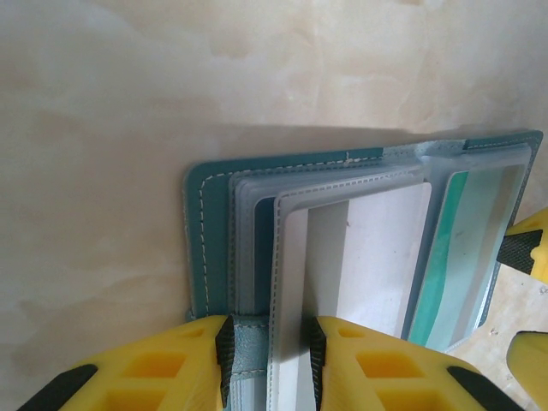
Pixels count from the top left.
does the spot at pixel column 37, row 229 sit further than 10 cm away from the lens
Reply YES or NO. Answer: NO
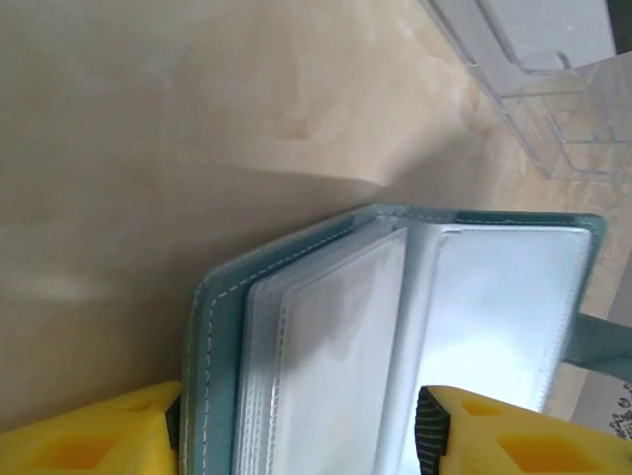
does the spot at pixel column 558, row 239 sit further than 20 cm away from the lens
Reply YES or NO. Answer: NO
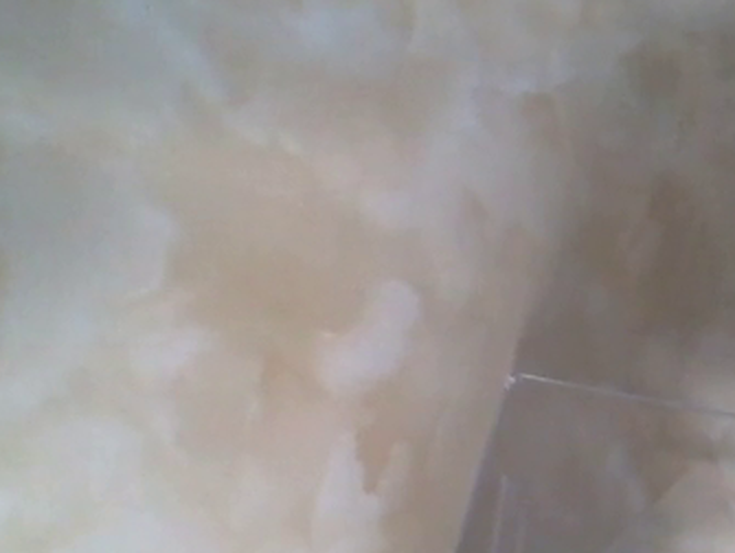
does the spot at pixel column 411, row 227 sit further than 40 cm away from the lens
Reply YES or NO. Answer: NO
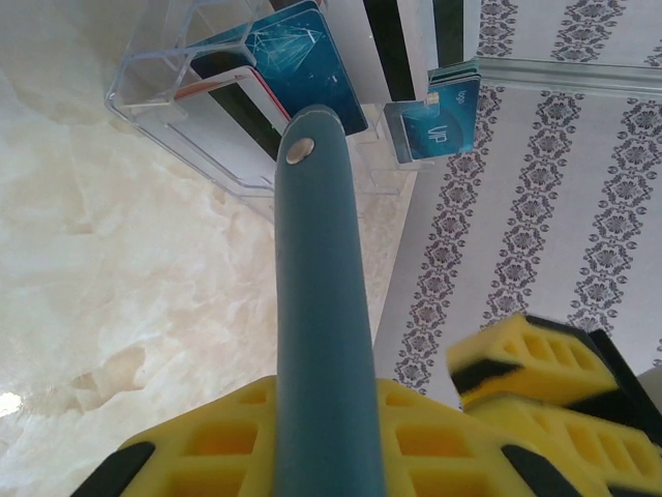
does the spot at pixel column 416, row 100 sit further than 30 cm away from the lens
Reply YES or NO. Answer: NO
